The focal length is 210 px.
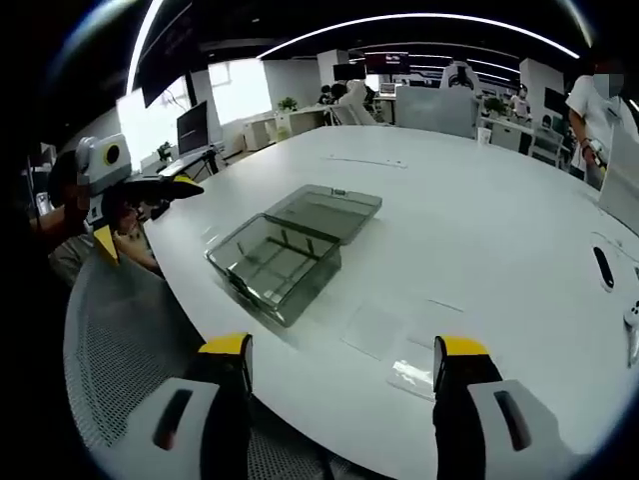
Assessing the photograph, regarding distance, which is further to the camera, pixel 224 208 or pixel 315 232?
pixel 224 208

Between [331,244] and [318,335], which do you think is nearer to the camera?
[318,335]

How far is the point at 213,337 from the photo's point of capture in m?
0.215

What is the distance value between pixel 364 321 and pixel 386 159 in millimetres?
524

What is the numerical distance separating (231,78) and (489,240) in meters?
5.771

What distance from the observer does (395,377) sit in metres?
0.164

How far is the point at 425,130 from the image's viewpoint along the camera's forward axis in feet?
3.320

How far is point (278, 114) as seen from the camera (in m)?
3.754

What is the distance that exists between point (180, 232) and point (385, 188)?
0.520m

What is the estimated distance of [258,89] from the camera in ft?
13.260

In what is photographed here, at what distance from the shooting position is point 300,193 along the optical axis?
1.299 ft

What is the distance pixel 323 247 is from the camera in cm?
28.2

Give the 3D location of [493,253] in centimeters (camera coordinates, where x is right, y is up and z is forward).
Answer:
(23.9, -1.3, 25.6)

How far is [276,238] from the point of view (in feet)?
1.116

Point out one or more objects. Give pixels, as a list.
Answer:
- smoke-tinted clear plastic box [280,262]
- flat clear sheet [374,330]

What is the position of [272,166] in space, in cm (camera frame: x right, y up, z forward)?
(-22.9, 27.9, 69.6)

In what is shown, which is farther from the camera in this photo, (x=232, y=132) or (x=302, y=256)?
(x=232, y=132)

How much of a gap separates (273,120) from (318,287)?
16.197 feet
